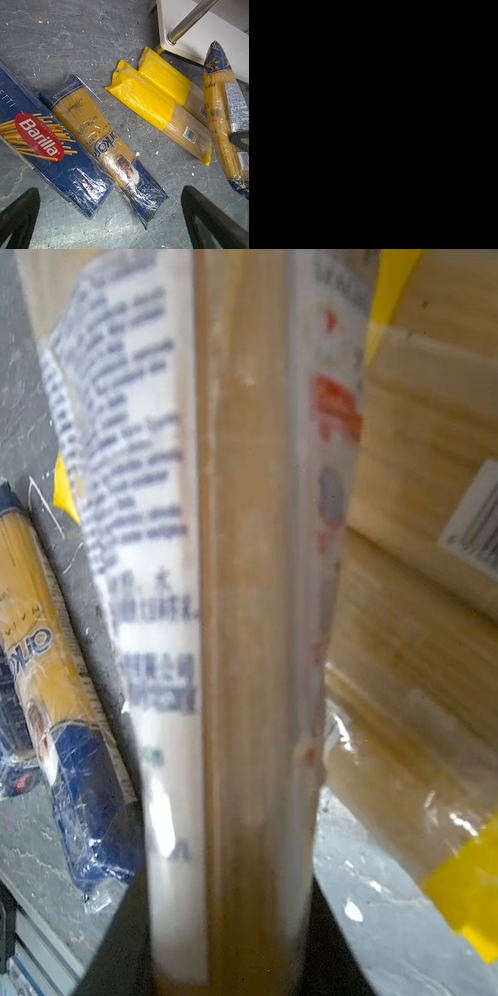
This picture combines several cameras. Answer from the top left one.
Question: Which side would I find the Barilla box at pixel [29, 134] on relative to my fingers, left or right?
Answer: left

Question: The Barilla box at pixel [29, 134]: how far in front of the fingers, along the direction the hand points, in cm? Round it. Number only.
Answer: 11

